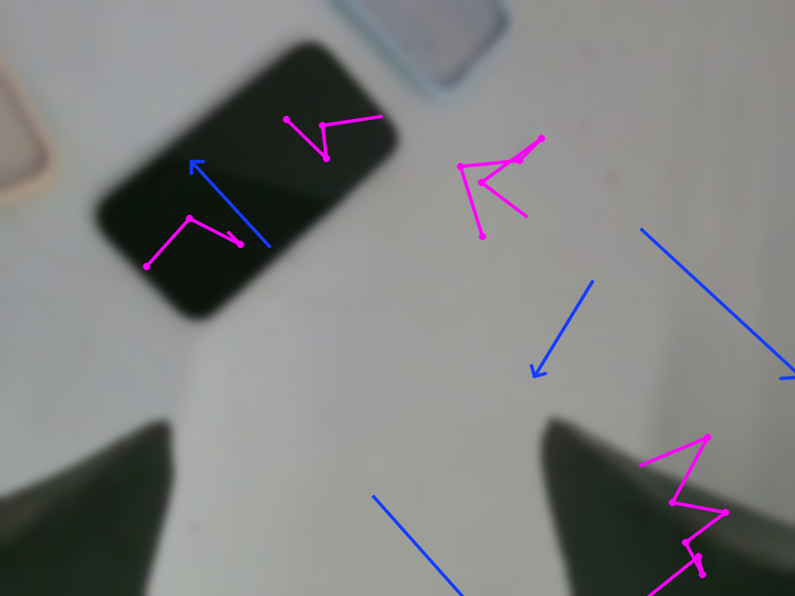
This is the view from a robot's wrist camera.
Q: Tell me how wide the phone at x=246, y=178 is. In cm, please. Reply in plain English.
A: Around 6.9 centimeters across.
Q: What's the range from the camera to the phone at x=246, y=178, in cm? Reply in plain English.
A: Somewhere near 29.8 centimeters.
